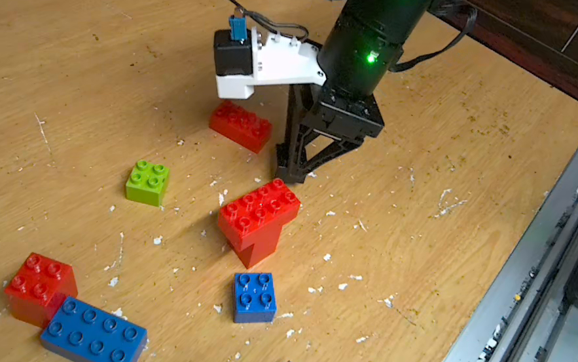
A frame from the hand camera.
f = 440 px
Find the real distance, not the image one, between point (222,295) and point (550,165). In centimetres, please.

about 45.8 centimeters

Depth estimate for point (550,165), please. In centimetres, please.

about 58.4 centimeters

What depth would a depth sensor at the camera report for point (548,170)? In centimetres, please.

about 57.5 centimeters

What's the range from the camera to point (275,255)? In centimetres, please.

about 40.2 centimeters

